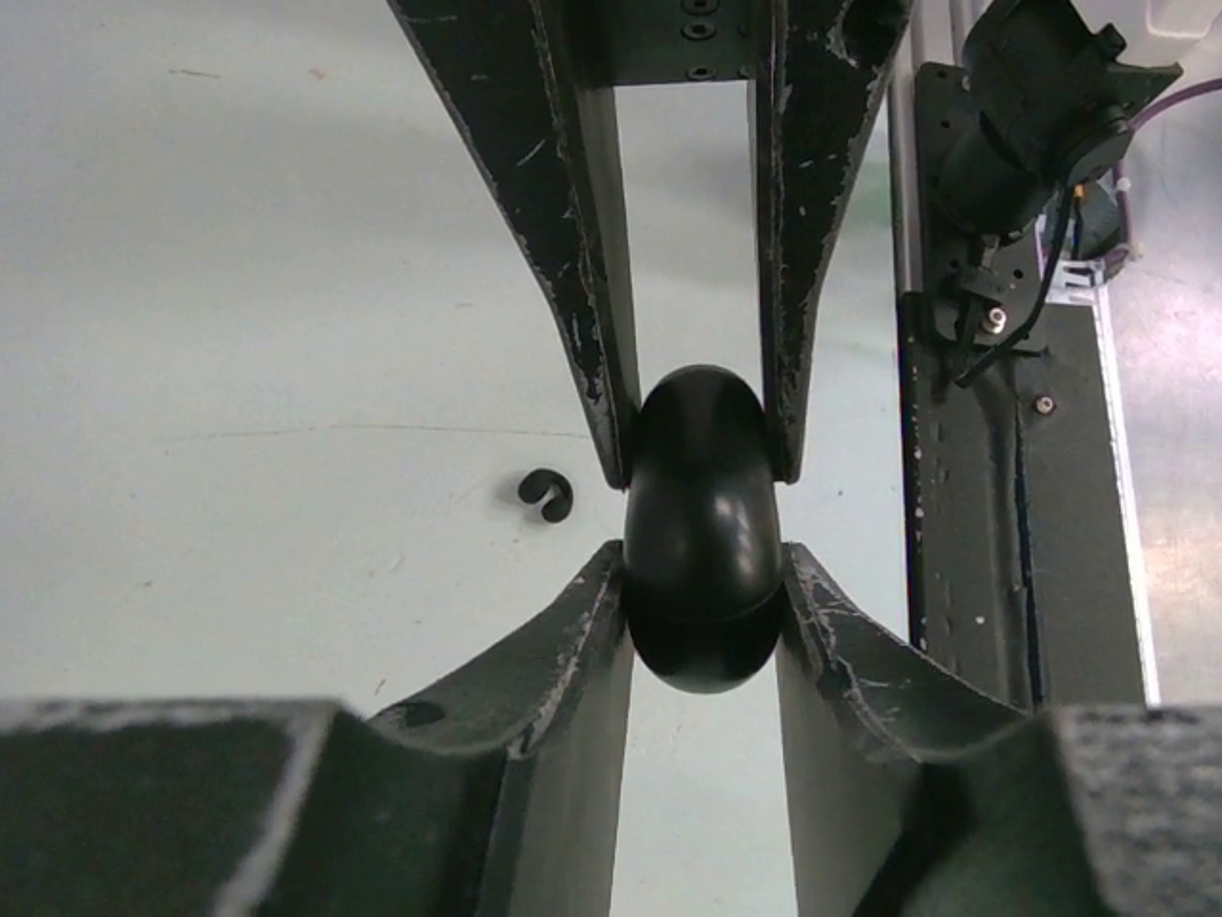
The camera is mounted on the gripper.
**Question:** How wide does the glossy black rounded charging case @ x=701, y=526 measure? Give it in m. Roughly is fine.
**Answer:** About 0.02 metres, judging by the image.

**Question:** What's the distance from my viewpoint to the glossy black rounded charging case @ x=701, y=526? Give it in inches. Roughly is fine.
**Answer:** That's 5 inches.

